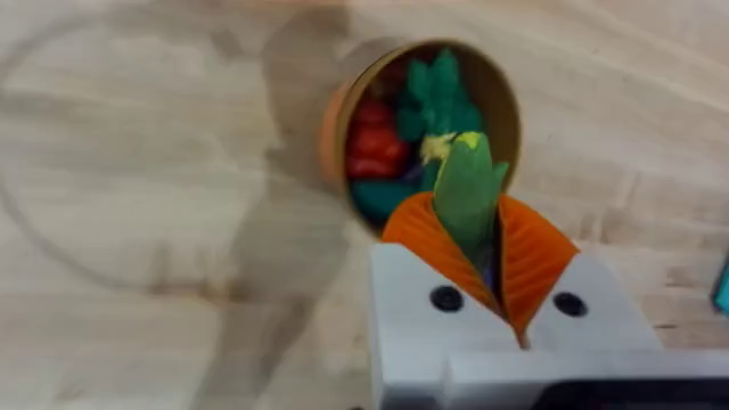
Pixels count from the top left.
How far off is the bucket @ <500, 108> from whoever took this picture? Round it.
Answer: 12 inches.
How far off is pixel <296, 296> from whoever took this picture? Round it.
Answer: 15 inches.
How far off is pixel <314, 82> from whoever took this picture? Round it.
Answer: 13 inches.
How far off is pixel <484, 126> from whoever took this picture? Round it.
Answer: 13 inches.
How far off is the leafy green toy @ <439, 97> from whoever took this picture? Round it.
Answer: 11 inches.
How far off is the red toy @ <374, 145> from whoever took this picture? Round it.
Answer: 11 inches.
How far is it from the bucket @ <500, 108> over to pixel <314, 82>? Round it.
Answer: 6 inches.
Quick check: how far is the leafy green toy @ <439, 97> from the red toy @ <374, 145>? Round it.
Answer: 2 inches.
